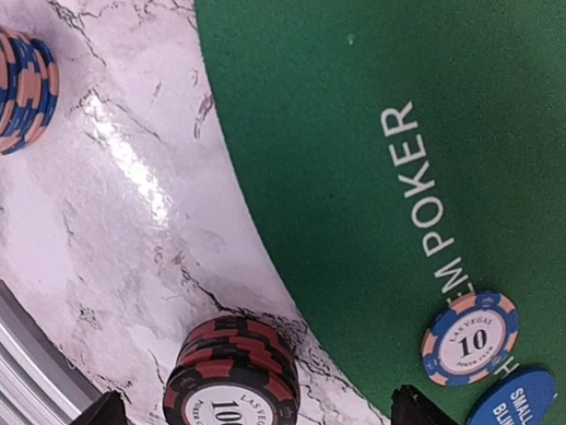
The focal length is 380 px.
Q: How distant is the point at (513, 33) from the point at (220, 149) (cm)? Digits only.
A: 9.8
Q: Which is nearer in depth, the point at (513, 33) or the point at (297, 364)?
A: point at (513, 33)
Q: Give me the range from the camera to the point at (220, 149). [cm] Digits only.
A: 10.3
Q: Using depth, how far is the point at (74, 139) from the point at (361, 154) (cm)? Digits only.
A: 8.4
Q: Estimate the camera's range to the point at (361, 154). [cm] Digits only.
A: 10.2
